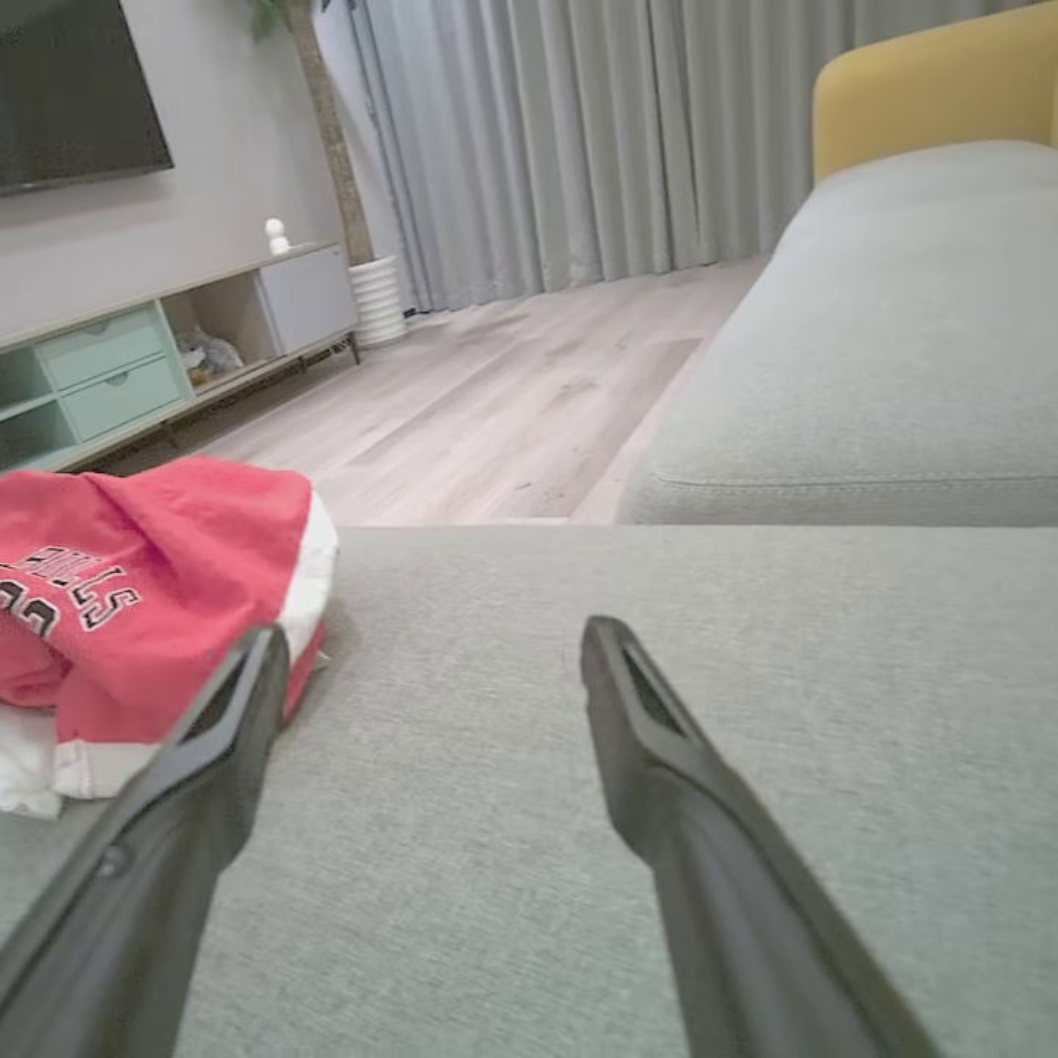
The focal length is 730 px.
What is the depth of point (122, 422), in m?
2.196
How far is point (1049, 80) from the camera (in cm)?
181.5
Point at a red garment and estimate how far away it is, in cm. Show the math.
Position in the image: (100, 578)
Edge pixels: (80, 796), (133, 477)
Span in the image = √((133 − 80)² + (796 − 477)²) = 323 px
Real span ≈ 13.0 cm
Distance = focal length × real span / span in the image = 730 × 13.0 / 323 = 29.4 cm
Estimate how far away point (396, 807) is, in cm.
23.1
